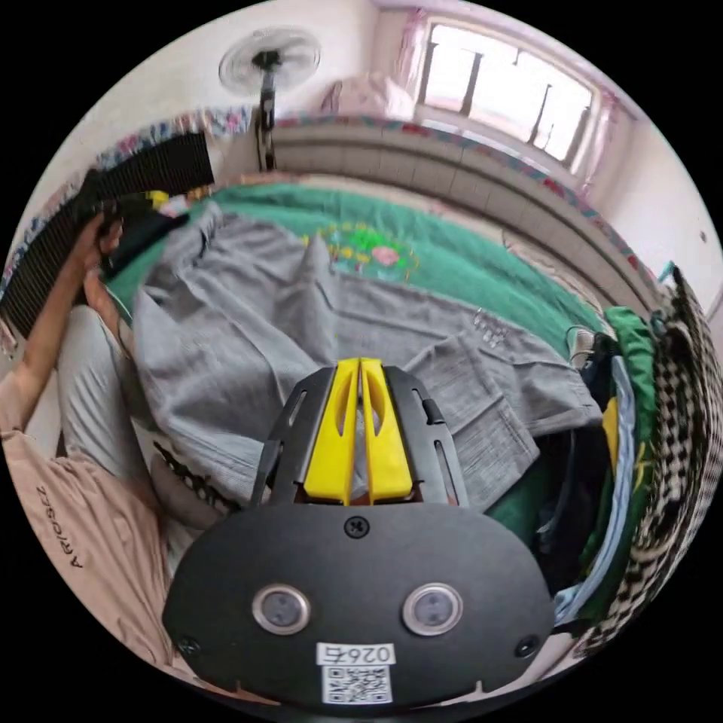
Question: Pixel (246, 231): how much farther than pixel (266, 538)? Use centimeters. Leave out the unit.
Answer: 54.8

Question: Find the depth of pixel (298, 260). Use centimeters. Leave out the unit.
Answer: 51.4

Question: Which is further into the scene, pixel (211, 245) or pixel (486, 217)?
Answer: pixel (486, 217)

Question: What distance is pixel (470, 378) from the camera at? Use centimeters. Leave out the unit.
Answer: 39.0

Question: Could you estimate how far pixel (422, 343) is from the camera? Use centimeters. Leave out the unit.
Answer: 43.9

